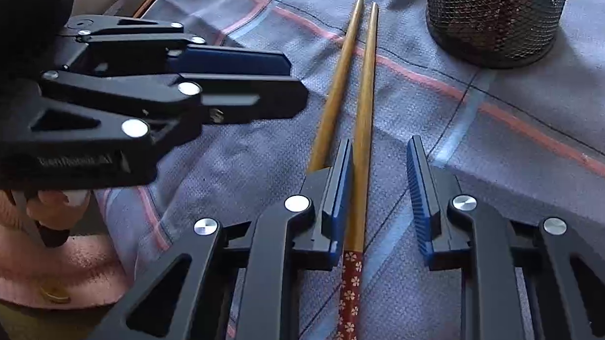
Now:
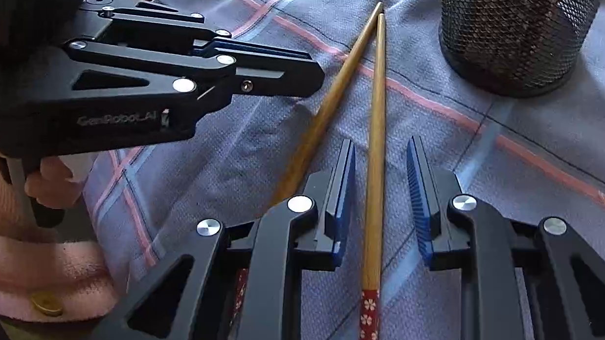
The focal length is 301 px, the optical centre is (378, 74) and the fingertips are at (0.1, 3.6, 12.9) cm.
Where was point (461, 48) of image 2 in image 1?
[445, 24]
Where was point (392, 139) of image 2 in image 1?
[383, 109]
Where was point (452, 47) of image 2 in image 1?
[437, 25]
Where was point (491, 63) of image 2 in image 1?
[473, 37]
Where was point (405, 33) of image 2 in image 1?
[395, 17]
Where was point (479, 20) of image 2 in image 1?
out of view
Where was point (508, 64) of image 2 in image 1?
[488, 36]
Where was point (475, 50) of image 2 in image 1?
[457, 25]
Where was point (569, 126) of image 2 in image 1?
[551, 94]
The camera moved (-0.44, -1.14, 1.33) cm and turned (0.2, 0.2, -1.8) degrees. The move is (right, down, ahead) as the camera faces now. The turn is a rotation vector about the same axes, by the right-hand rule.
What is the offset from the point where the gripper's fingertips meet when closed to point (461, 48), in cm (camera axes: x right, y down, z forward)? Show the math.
Match in image 1: (445, 24)
Lens distortion: small
Corrected for the turn = (445, 24) rotated by (-0.2, -0.2, 1.8) degrees = (445, 27)
Parallax in y = 27 − 48 = -21 px
Pixels from centre = 27 − 74 = -47 px
Depth = (focal length × move down − pixels from centre × move ahead) / parallax = (301 × (-1.14) − (-47) × 1.33) / (-21) = (-343.14 − (-62.51)) / (-21) = -280.63 / (-21) = 13.4 cm
Right of the camera = (x − centre x) × depth / focal length = (461 − 378) × 13.4 / 301 = 3.7 cm
Down from the camera = (y − centre y) × depth / focal length = (48 − 74) × 13.4 / 301 = -1.2 cm
Offset = (right, down, depth) − fingertips = (3.7, -1.2, 13.4) − (0.1, 3.6, 12.9) = (3.6, -4.8, 0.5) cm
If I closed now, would that point be between the fingertips? no
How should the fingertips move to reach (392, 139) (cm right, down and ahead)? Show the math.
Match in image 1: (383, 109)
Lens distortion: small
Corrected for the turn = (383, 109) rotated by (-0.2, -0.2, 1.8) degrees = (381, 110)
Parallax in y = 110 − 139 = -29 px
Pixels from centre = 110 − 74 = 36 px
Depth = (focal length × move down − pixels from centre × move ahead) / parallax = (301 × (-1.14) − 36 × 1.33) / (-29) = (-343.14 − 47.88) / (-29) = -391.02 / (-29) = 13.5 cm
Right of the camera = (x − centre x) × depth / focal length = (392 − 378) × 13.5 / 301 = 0.6 cm
Down from the camera = (y − centre y) × depth / focal length = (139 − 74) × 13.5 / 301 = 2.9 cm
Offset = (right, down, depth) − fingertips = (0.6, 2.9, 13.5) − (0.1, 3.6, 12.9) = (0.5, -0.7, 0.6) cm
If I closed now, would that point be between the fingertips? maybe
